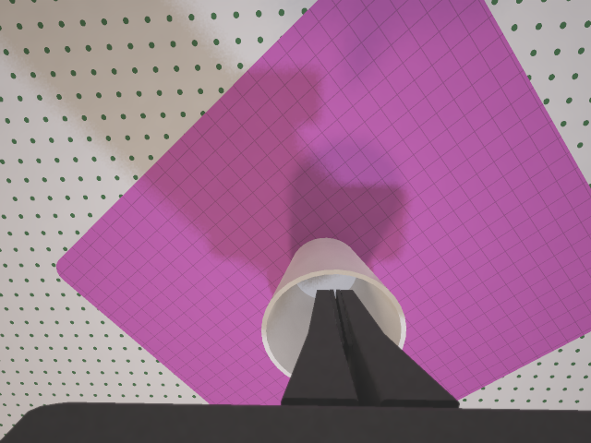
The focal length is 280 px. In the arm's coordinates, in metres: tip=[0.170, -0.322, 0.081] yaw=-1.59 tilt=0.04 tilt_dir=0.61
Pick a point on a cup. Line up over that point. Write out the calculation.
Cup: pixel (300, 298)
Spot straight below the gripper: (320, 215)
Gap right in the image: about -0.017 m
Gap up in the image: about -0.073 m
Image right, in the arm's axes = (cos(yaw), sin(yaw)) = (cos(-1.59), sin(-1.59)) = (-0.019, -1.000)
Image up, in the arm's axes = (-sin(yaw), cos(yaw)) = (1.000, -0.019)
Move = gap right * image right + gap up * image up = -0.017 * (-0.019, -1.000) + (-0.073) * (1.000, -0.019) = (-0.073, 0.018) m
Target = tip + move = (0.170, -0.322) + (-0.073, 0.018) = (0.097, -0.304) m
Distance to move = sqrt((-0.073)^2 + 0.018^2) = 0.075 m
Lined up already (within 0.02 m)? 0.075 >= 0.02, so no
